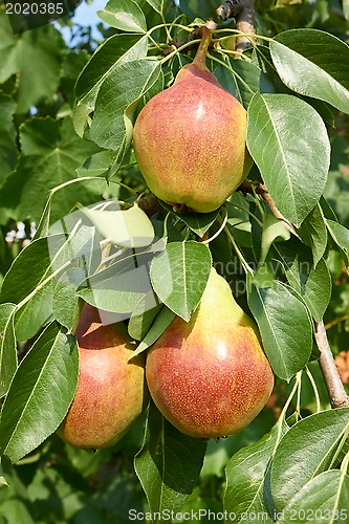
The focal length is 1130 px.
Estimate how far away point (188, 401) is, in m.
0.689
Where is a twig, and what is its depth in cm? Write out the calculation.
Position in the image: (268, 201)
Edges: (244, 180), (299, 236)
Span in the image = sqrt((299 - 244)^2 + (236 - 180)^2) = 78 px
Actual span ≈ 5.2 cm
Depth = focal length * actual span / span in the image = 1130 * 5.2 / 78 = 75.3 cm
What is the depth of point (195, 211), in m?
0.707
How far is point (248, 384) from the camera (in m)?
0.694
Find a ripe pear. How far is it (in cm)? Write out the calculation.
Position in the image: (192, 140)
Edges: (190, 210), (202, 27)
Span in the image = sqrt((202 - 190)^2 + (210 - 27)^2) = 183 px
Actual span ≈ 11.0 cm
Depth = focal length * actual span / span in the image = 1130 * 11.0 / 183 = 67.9 cm
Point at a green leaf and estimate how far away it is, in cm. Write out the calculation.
Position in the image: (289, 152)
Edges: (274, 94), (305, 217)
Span in the image = sqrt((305 - 274)^2 + (217 - 94)^2) = 127 px
Actual span ≈ 7.7 cm
Depth = focal length * actual span / span in the image = 1130 * 7.7 / 127 = 68.5 cm
